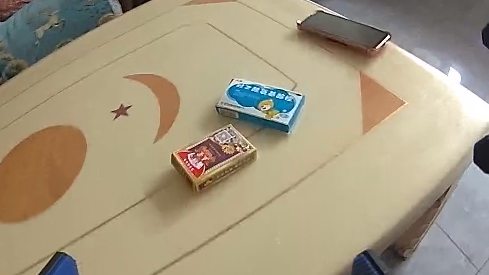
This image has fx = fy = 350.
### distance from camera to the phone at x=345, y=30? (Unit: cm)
roughly 55.6 centimetres

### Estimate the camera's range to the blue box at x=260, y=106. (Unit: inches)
roughly 18.4 inches

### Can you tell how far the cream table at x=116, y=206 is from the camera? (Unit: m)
roughly 0.438 metres

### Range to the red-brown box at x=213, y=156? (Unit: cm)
roughly 42.5 centimetres

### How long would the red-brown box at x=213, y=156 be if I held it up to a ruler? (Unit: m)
roughly 0.094 metres

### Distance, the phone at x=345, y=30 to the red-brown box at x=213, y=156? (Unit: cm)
roughly 35.1 centimetres

